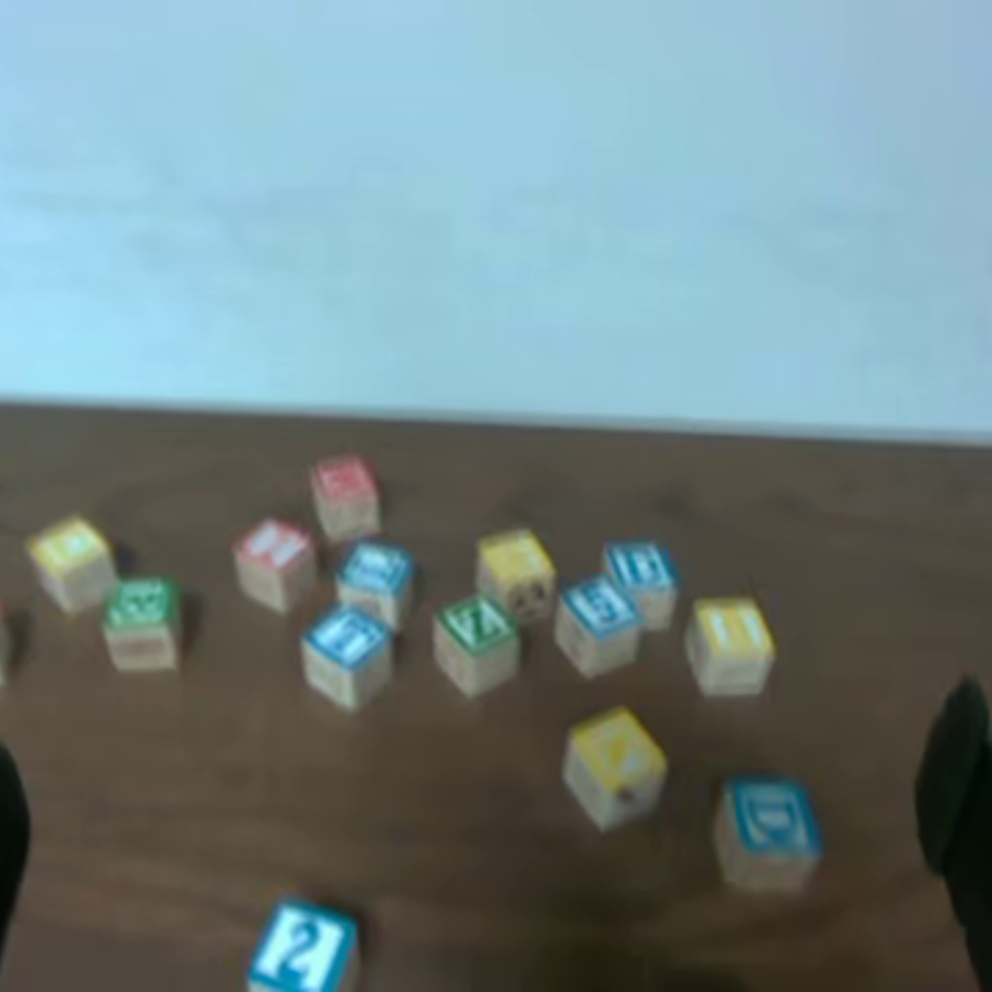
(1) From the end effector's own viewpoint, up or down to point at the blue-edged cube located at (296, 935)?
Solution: down
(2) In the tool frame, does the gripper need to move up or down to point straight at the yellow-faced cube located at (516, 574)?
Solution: down
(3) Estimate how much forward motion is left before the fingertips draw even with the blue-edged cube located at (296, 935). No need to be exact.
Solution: around 147 mm
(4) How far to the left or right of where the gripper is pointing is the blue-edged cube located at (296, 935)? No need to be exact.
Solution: left: 59 mm
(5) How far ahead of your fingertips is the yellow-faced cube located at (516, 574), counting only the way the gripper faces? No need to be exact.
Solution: around 323 mm
